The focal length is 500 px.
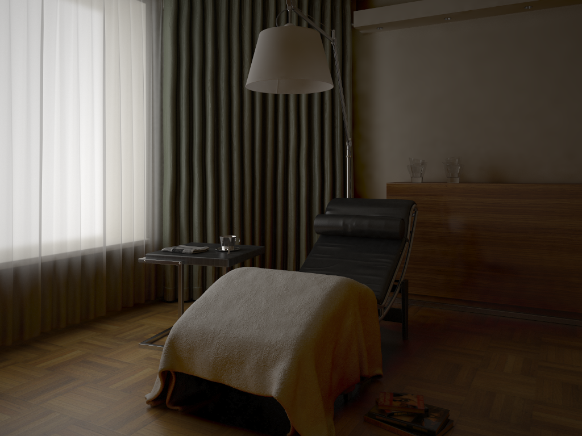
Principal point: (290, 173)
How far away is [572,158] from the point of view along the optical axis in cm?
357

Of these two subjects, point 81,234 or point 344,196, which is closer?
point 81,234

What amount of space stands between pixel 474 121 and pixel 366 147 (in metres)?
0.90

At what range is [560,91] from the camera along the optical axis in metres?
3.61

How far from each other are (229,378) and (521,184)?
2.39 m

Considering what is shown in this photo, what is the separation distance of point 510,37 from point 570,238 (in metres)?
1.55

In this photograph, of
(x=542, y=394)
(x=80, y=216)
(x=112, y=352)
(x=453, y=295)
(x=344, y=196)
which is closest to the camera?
(x=542, y=394)

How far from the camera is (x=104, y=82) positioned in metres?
3.29

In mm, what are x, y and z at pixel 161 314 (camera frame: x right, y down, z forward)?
(-891, 971, 3445)

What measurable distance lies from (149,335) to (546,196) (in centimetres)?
265

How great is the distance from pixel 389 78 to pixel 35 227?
2870mm

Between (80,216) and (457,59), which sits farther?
(457,59)

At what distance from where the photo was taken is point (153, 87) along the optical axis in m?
3.68

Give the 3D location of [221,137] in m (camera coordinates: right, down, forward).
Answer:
(-0.53, -0.27, 3.82)

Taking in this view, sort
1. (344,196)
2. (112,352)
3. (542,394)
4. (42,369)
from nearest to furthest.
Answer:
(542,394) < (42,369) < (112,352) < (344,196)

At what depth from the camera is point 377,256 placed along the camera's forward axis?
295cm

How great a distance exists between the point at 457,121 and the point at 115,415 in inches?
123

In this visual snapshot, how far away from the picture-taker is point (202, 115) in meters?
3.84

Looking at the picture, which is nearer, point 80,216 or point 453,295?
point 80,216

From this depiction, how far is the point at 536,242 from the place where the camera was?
3.29 metres

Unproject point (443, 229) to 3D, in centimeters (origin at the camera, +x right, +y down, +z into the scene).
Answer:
(109, 40, 357)

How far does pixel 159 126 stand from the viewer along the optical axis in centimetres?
378

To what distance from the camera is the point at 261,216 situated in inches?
156
